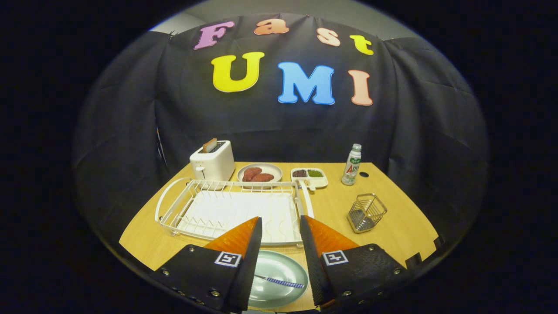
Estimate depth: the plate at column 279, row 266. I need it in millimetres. ~222 mm
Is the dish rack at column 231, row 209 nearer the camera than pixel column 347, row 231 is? no
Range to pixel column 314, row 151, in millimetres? ~887 mm
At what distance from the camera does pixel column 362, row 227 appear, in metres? ~0.306 m
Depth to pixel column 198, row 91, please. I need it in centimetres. ~63.5 cm
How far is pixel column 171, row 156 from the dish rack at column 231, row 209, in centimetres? ~73.5 cm
